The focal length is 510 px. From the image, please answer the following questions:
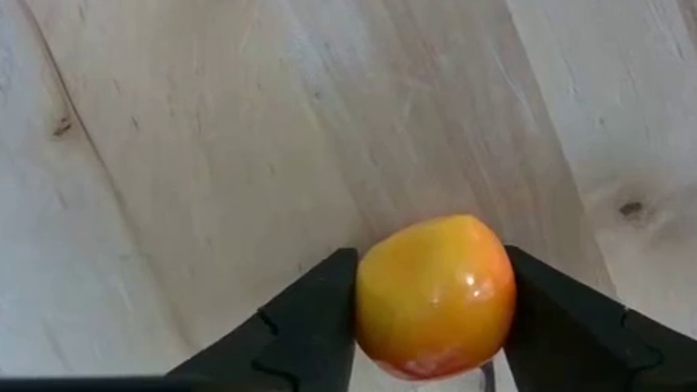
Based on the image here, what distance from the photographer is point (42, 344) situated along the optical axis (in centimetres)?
11.6

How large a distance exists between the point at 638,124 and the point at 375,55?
2.10 inches

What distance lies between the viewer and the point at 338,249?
0.106m

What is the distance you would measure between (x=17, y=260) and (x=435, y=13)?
0.329 ft

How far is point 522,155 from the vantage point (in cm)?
9.9

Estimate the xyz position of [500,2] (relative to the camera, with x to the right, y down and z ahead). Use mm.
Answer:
(29, -37, 94)

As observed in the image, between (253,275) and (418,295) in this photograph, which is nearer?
(418,295)

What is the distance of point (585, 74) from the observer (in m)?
0.095

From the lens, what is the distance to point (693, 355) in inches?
2.32

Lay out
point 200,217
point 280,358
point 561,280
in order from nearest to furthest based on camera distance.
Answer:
point 280,358 < point 561,280 < point 200,217

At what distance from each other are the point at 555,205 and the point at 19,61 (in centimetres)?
11.0

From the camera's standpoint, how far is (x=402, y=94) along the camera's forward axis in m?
0.099

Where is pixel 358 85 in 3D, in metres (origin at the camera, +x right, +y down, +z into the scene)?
(0.002, -0.022, 0.099)

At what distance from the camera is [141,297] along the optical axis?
11.2 centimetres

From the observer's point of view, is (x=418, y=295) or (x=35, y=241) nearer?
(x=418, y=295)

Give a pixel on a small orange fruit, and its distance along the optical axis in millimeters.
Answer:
(435, 297), 82 millimeters

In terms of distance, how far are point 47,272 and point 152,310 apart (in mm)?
23

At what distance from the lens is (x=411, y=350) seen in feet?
0.272
